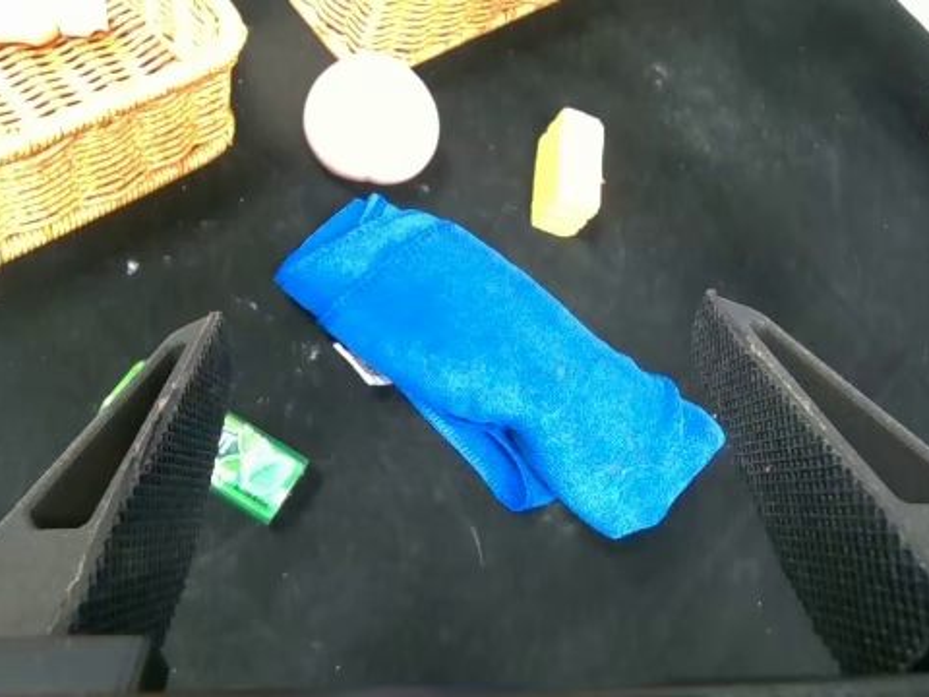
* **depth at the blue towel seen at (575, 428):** 25.9 cm
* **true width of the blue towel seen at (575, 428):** 8.1 cm
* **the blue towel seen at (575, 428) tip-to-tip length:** 19.7 cm
